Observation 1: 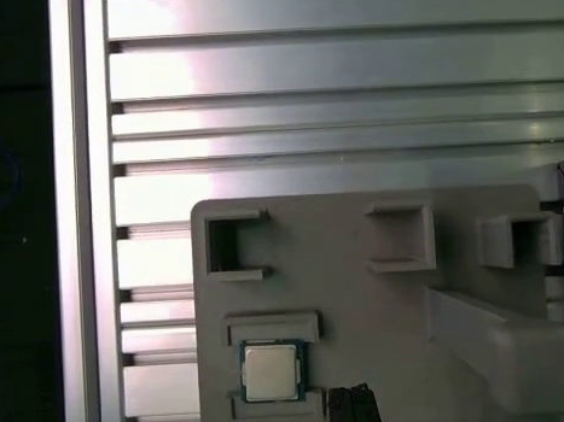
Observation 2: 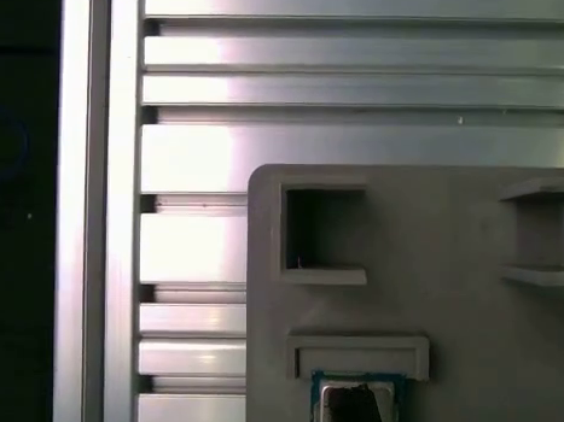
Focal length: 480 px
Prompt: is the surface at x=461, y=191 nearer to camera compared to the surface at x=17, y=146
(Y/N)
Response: Y

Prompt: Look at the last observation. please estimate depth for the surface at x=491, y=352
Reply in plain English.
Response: It's about 19.5 centimeters away.

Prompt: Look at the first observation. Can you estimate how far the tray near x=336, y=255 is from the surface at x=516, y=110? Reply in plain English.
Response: Somewhere around 15.1 centimeters.

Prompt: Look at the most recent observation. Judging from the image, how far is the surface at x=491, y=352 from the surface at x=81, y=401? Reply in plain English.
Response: About 18.0 centimeters.

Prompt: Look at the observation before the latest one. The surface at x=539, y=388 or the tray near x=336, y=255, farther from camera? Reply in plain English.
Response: Probably the tray near x=336, y=255.

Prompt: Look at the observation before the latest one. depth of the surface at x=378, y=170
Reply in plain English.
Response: The surface at x=378, y=170 sits about 30.1 centimeters away.

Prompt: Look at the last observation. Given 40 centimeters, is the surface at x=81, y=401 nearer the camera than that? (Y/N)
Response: Y

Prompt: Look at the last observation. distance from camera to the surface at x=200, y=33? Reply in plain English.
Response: Maybe 22.2 centimeters.

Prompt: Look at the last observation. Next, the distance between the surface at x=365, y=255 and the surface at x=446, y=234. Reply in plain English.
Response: My estimate is 3.6 centimeters.

